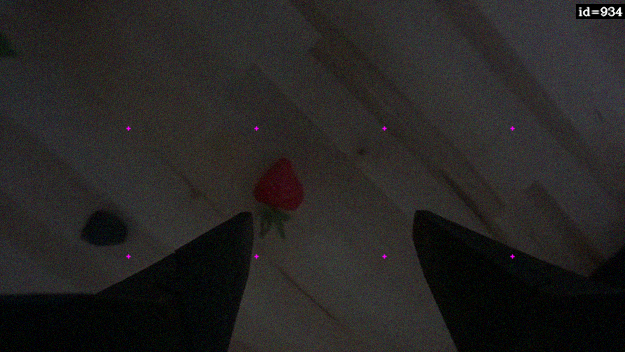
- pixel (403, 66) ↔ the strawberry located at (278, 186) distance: 0.12m.
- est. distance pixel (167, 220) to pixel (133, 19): 0.13m.
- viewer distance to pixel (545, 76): 0.22m.
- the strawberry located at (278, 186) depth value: 0.20m.
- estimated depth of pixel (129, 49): 0.20m.
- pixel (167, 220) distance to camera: 0.22m.
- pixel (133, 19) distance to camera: 0.20m.
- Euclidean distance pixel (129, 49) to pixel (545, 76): 0.28m.
